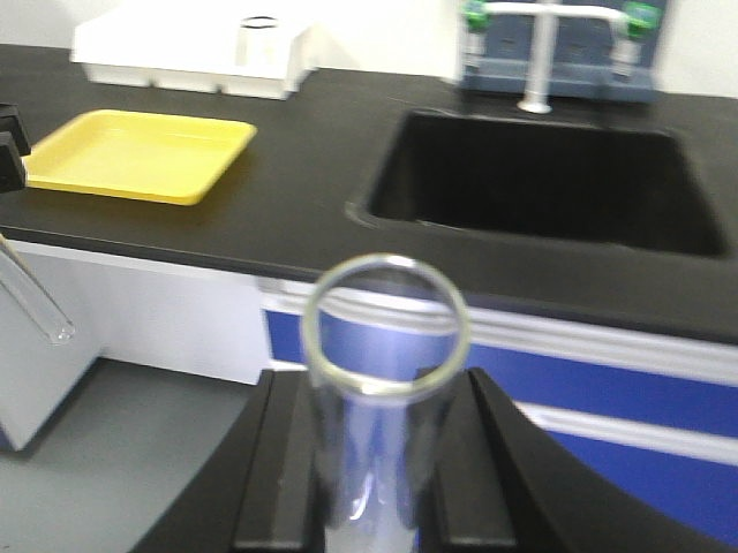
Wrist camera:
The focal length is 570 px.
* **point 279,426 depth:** 9.8 centimetres
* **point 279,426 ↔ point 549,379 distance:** 73.4 centimetres
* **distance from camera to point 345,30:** 130.6 centimetres
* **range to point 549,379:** 77.3 centimetres
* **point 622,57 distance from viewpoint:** 94.6 centimetres
